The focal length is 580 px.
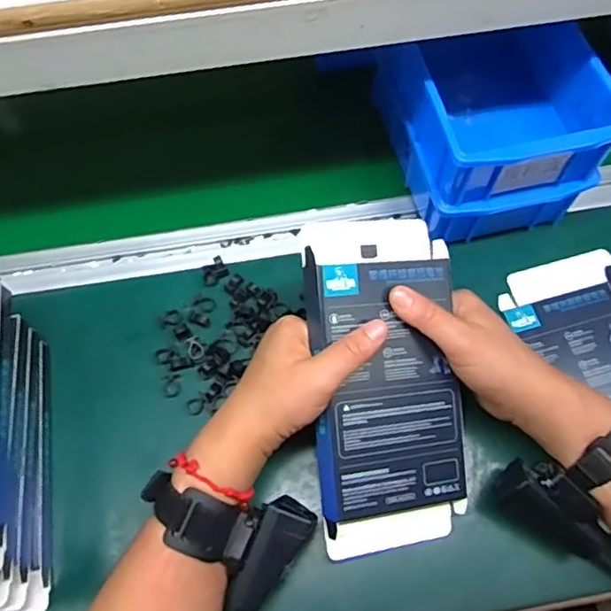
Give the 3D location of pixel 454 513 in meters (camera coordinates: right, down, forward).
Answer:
(0.105, 0.147, 0.407)

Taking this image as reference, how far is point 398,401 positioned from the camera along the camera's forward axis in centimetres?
38.4

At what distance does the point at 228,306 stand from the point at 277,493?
0.153 meters

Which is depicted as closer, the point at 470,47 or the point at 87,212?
the point at 470,47

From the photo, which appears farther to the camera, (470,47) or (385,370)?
(470,47)

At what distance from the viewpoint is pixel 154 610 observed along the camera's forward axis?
0.334 metres

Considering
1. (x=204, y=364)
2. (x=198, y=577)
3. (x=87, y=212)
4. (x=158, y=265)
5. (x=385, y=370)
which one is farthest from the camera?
(x=87, y=212)

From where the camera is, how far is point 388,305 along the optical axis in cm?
38.5

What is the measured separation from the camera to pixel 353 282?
379 millimetres

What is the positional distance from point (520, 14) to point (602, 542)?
347 mm

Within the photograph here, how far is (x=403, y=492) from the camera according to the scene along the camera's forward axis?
0.381m

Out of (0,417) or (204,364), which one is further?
(204,364)

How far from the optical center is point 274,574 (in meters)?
0.358

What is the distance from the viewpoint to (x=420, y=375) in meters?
0.390

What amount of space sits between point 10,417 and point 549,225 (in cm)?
45.9

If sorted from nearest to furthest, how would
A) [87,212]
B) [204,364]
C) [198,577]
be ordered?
[198,577] → [204,364] → [87,212]

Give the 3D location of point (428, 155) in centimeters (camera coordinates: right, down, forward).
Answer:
(9.8, -12.0, 46.2)

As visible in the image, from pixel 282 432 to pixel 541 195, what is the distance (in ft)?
0.921

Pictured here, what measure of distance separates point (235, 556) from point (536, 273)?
0.328 metres

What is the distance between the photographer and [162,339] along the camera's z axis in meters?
0.463

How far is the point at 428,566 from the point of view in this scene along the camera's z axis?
1.316 feet

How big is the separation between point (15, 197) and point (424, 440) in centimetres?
67.1

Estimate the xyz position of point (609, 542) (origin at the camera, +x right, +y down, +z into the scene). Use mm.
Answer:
(208, 162, 393)
